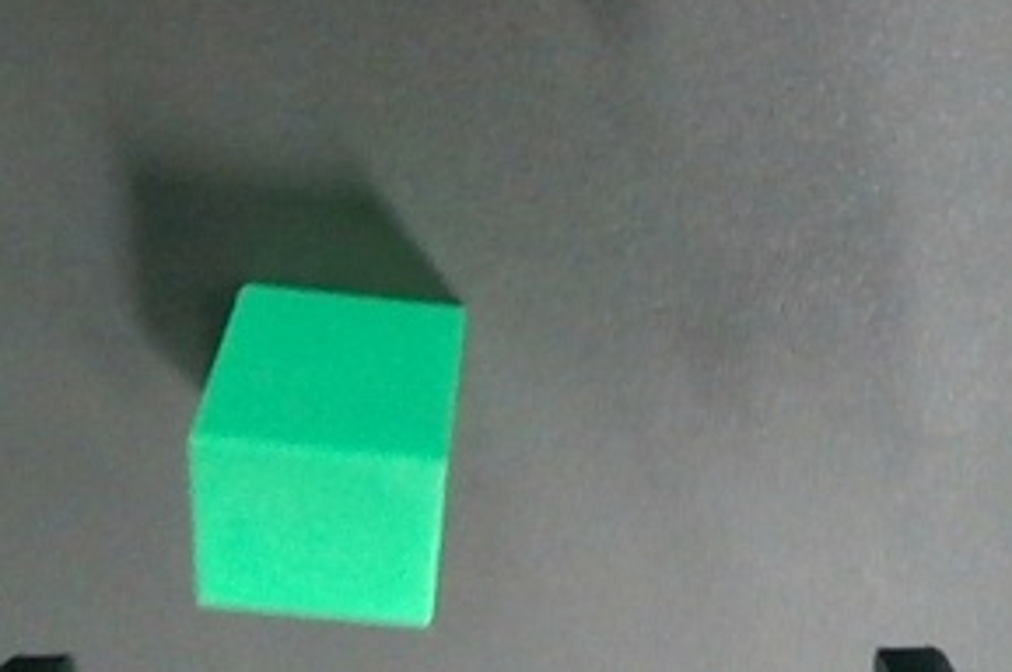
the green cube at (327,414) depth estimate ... 19.1 centimeters
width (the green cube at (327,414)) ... 3.5 centimeters
